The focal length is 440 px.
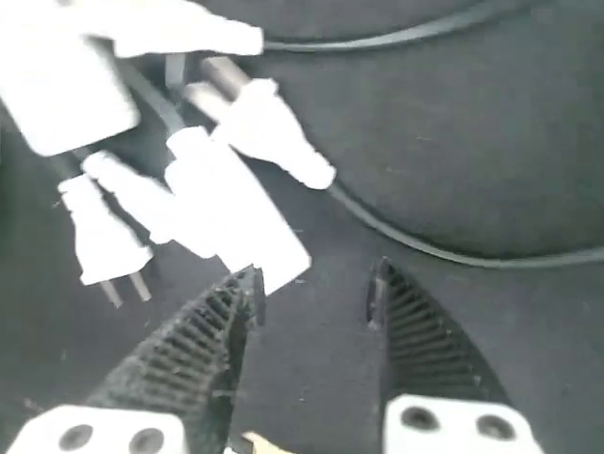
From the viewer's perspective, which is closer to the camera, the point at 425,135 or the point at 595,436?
the point at 425,135

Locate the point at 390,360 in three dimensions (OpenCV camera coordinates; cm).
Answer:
(1.8, 2.8, 9.3)

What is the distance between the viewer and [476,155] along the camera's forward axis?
0.16m

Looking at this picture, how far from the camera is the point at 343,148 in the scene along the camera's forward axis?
156 millimetres

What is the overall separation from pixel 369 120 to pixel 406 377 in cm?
9.3

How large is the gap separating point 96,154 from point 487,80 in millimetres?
135

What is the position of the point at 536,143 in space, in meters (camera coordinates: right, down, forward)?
(0.083, -0.029, 0.157)

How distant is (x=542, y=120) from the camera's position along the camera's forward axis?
0.15 meters

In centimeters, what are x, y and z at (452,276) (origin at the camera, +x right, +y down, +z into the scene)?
(6.0, 2.0, 17.6)

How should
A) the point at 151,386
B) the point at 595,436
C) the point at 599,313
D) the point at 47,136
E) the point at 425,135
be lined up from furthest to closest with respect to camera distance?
1. the point at 595,436
2. the point at 599,313
3. the point at 425,135
4. the point at 47,136
5. the point at 151,386

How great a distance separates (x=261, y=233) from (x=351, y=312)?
0.186 ft

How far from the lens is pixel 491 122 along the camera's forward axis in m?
0.15

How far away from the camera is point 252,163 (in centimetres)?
15.9

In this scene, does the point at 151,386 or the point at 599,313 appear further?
the point at 599,313

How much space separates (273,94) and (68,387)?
6.21 inches

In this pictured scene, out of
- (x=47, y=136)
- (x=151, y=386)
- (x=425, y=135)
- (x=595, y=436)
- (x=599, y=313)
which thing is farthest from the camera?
(x=595, y=436)

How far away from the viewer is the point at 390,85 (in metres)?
0.15

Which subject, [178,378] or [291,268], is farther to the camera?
[291,268]

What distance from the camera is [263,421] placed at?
0.20 meters

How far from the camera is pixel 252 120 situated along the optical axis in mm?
144

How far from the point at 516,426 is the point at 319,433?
5.79 inches

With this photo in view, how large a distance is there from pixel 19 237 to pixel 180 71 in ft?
0.30

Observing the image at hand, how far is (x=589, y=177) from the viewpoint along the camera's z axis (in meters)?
0.16
